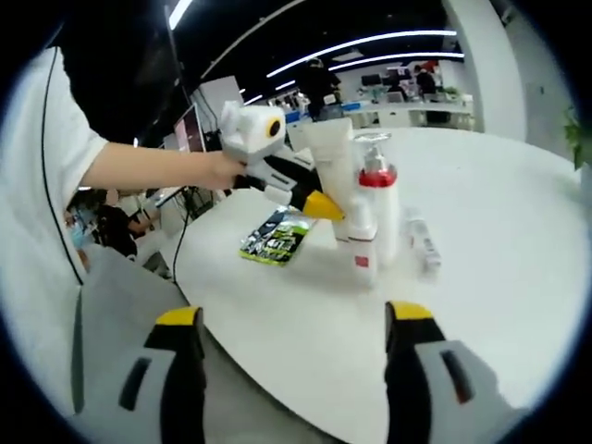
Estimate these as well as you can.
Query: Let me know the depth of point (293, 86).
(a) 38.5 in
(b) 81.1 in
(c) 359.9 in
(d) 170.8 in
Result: d
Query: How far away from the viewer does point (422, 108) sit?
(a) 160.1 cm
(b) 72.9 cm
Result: a
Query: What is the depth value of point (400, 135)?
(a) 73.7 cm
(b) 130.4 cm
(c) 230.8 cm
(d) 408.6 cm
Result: a
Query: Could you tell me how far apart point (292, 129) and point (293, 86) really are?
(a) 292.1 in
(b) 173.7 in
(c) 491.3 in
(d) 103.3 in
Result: d
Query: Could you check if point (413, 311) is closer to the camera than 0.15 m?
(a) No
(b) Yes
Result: b
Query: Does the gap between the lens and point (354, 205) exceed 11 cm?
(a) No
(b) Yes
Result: b
